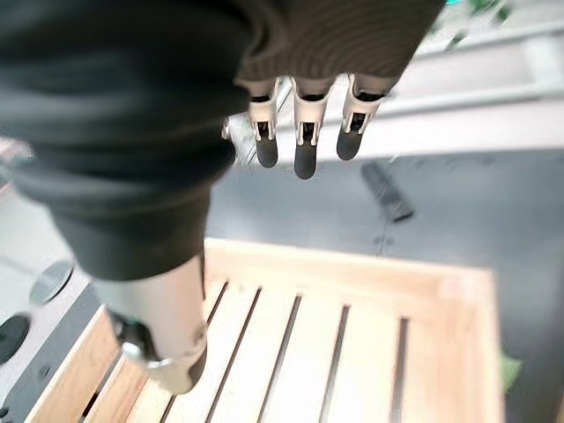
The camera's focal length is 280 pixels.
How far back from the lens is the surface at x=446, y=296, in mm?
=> Somewhere near 268 millimeters.
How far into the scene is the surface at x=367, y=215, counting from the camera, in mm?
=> About 483 millimeters from the camera.
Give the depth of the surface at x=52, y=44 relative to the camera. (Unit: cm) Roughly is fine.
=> Close to 4 centimeters.
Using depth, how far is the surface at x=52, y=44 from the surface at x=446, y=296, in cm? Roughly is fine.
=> 32 centimeters
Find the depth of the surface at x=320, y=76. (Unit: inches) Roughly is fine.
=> Approximately 3 inches.
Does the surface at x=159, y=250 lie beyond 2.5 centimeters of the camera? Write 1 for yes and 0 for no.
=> 1
